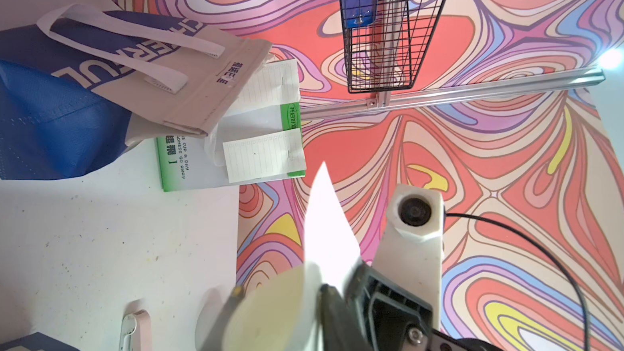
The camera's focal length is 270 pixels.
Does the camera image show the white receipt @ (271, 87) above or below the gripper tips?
In the camera image, the white receipt @ (271, 87) is above the gripper tips.

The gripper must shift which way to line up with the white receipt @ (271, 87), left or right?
From what I can see, left.

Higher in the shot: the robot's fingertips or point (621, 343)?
In the shot, the robot's fingertips appear higher than point (621, 343).

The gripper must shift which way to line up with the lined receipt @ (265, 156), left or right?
From what I can see, left.

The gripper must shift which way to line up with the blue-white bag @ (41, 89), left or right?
From what I can see, left.

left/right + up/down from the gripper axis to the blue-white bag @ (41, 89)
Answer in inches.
The gripper should go 7.4 in left and 1.3 in up.

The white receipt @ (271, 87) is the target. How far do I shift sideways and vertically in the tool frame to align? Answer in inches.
The sideways and vertical offset from the gripper's axis to the white receipt @ (271, 87) is 0.7 in left and 1.5 in down.

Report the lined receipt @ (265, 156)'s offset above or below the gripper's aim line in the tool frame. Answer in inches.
For the arm to point straight at the lined receipt @ (265, 156), its up/down shift in the gripper's own frame is 5.4 in down.

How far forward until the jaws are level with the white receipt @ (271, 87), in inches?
Around 16.1 in forward.

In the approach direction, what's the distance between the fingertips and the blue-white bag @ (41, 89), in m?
0.145 m from the fingertips.

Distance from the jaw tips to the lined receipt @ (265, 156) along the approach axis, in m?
Roughly 0.355 m.

